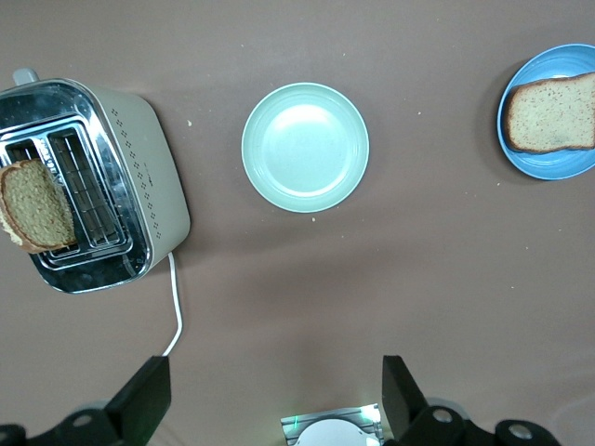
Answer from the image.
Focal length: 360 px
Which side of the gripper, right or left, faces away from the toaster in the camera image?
right

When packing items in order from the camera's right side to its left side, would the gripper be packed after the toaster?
no

